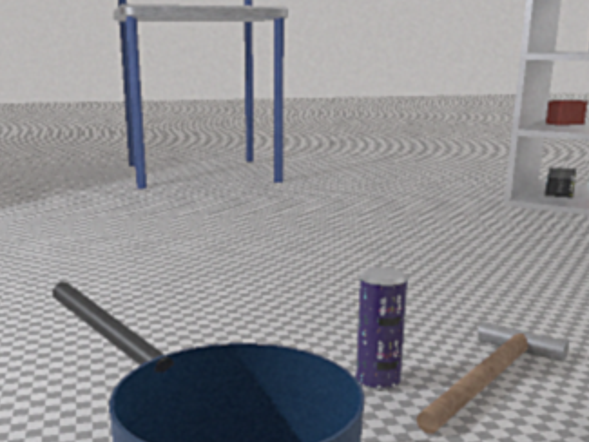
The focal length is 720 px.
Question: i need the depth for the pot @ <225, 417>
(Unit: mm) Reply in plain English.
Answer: Its depth is about 666 millimetres.

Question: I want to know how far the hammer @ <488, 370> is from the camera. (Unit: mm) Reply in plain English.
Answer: Estimated at 815 millimetres.

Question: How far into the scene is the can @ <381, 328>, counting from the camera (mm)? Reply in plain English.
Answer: 789 millimetres, roughly.

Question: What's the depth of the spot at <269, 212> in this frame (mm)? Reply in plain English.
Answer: Looks like 1682 millimetres.

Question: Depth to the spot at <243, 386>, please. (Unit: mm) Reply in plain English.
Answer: The spot at <243, 386> sits about 661 millimetres away.

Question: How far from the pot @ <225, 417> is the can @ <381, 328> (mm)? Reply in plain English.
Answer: It's about 213 millimetres.

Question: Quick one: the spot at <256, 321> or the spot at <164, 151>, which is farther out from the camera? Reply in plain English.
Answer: That would be the spot at <164, 151>.

